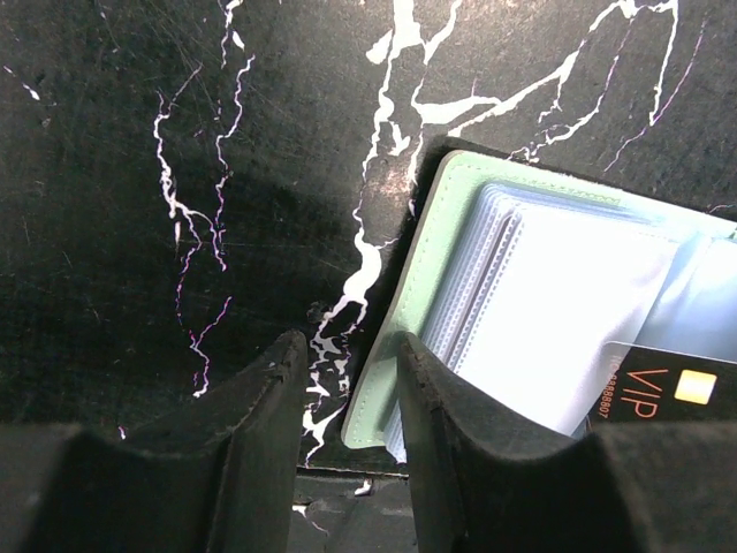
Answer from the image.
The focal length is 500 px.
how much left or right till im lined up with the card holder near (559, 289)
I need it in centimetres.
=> right by 5.8 cm
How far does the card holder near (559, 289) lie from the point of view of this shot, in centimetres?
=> 13.8 cm
